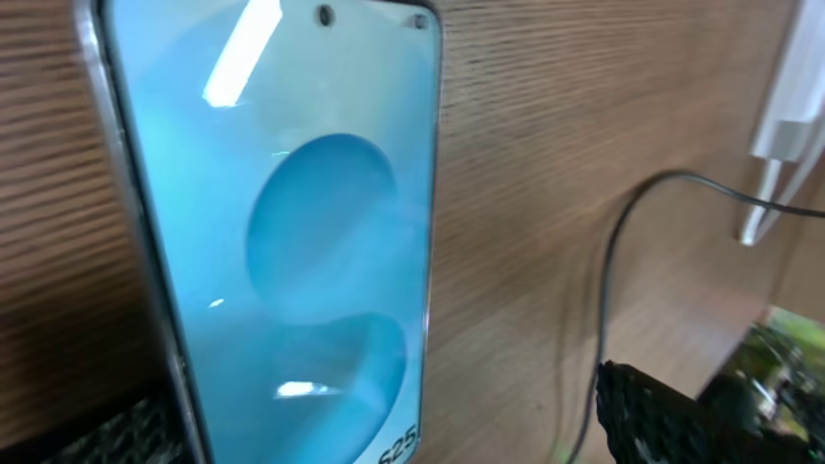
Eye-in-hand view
Input: What lateral and vertical jog brings the TCP onto the line toward the phone at x=267, y=96? (Unit: cm) Round it. Reply in plain English.
Output: 3 centimetres to the left and 6 centimetres up.
Input: how far till the fingertips are even with the phone at x=267, y=96
(Unit: cm) Round it. Reply in plain English.
Output: Estimated 1 centimetre.
